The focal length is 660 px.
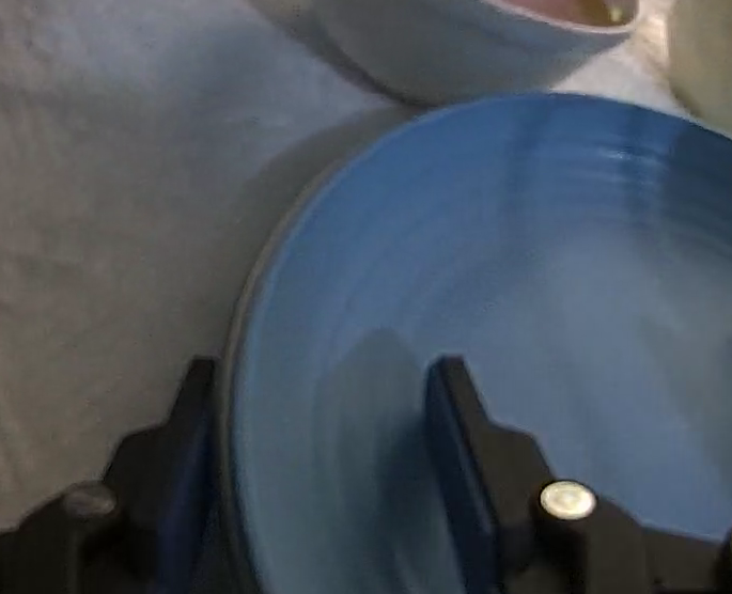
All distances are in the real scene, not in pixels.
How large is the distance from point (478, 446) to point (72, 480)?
74 mm

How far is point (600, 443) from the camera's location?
14.0cm

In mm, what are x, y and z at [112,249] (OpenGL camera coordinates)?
(-57, 10, -140)

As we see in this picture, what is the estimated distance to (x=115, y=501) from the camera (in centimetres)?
7.9

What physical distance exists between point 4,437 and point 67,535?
1.94 inches

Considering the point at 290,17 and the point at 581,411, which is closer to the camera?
the point at 581,411

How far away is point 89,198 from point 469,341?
94 millimetres

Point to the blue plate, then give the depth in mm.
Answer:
(595,338), 155 mm

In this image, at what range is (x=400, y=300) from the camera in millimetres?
140

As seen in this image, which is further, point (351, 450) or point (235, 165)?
point (235, 165)

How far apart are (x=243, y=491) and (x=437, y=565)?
0.04 m

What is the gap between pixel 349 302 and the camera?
0.434 ft

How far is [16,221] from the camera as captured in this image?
0.13m

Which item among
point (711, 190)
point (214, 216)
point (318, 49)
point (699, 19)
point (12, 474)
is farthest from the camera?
point (699, 19)

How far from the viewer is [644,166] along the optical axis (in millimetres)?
179

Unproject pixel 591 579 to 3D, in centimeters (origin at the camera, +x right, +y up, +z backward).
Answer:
(2.7, -3.4, -6.9)

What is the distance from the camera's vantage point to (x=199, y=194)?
15.6 cm

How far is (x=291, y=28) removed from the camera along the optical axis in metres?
0.20
